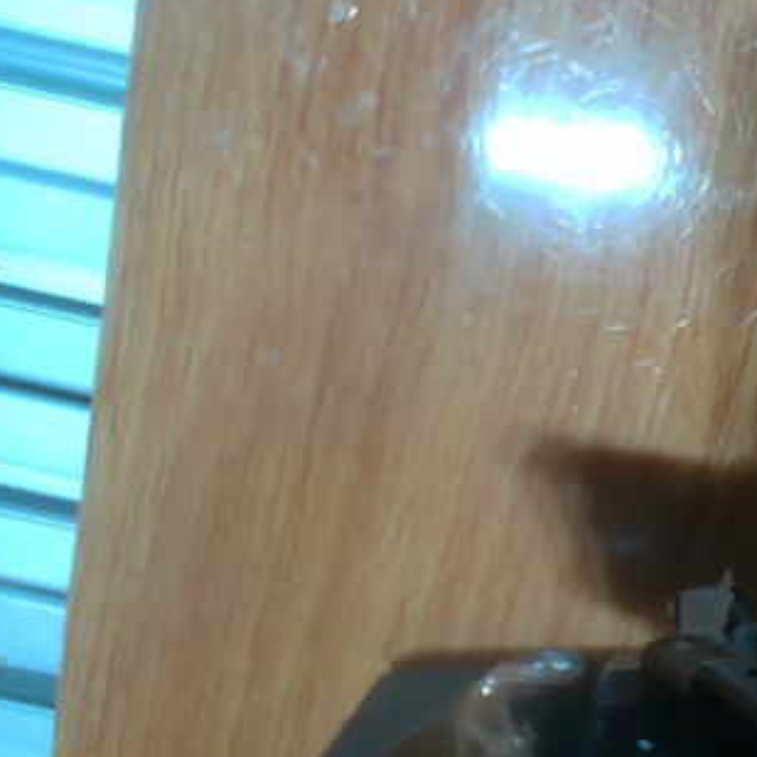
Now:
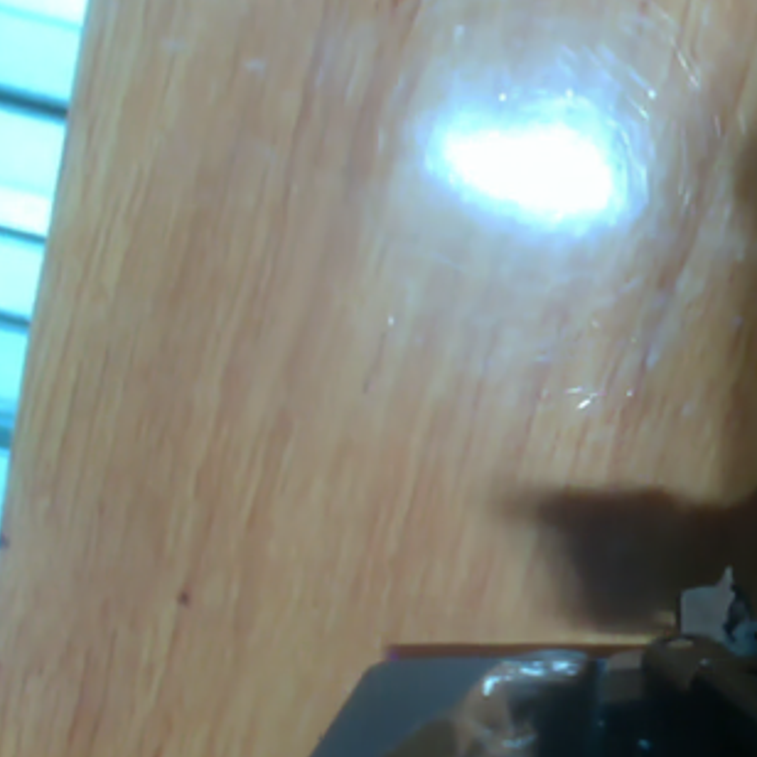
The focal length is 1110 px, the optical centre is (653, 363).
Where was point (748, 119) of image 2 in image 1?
[753, 393]
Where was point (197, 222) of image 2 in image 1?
[221, 503]
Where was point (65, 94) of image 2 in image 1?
[89, 385]
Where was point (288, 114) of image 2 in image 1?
[303, 400]
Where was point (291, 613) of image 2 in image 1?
out of view
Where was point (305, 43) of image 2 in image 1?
[317, 334]
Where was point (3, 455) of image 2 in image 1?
[49, 718]
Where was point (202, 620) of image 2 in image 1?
out of view
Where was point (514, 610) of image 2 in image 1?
out of view
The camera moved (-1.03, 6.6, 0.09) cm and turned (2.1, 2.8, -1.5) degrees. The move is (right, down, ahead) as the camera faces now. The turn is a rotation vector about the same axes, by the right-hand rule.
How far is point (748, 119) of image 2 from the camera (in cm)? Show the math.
Same point in image 1: (753, 393)
Lens distortion: small
With the camera's turn undone = (753, 393) rotated by (-2.1, -2.8, 1.5) degrees = (697, 436)
Parallax in y = 436 − 119 = 317 px
Pixels from centre = 436 − 363 = 73 px
Depth = (focal length × move down − pixels from centre × move ahead) ÷ parallax = (1110 × 6.6 − 73 × 0.09) ÷ 317 = (7326 − 6.57) ÷ 317 = 7319.43 ÷ 317 = 23.1 cm
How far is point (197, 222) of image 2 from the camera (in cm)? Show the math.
Same point in image 1: (221, 503)
Lens distortion: small
With the camera's turn undone = (221, 503) rotated by (-2.1, -2.8, 1.5) degrees = (151, 535)
Parallax in y = 535 − 222 = 313 px
Pixels from centre = 535 − 363 = 172 px
Depth = (focal length × move down − pixels from centre × move ahead) ÷ parallax = (1110 × 6.6 − 172 × 0.09) ÷ 313 = (7326 − 15.48) ÷ 313 = 7310.52 ÷ 313 = 23.4 cm
